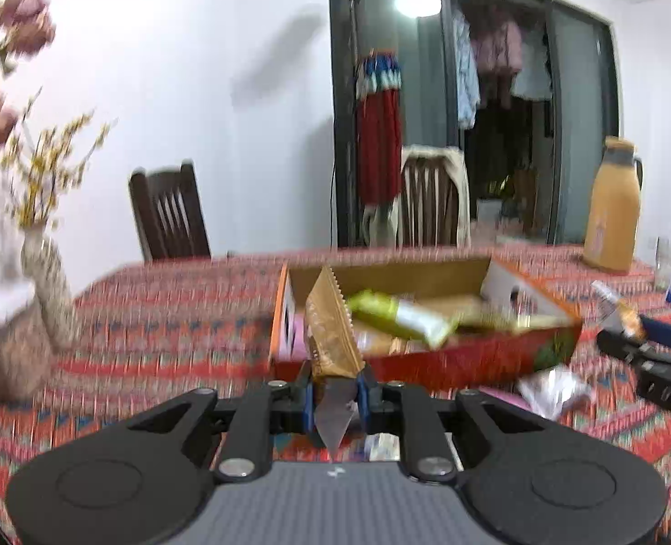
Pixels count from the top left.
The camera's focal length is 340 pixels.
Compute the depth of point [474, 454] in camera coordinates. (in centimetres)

Roughly 7 cm

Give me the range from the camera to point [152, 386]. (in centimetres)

Roughly 32 cm

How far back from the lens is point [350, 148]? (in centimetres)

Roughly 175 cm

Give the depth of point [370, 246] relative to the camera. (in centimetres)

Roughly 178 cm

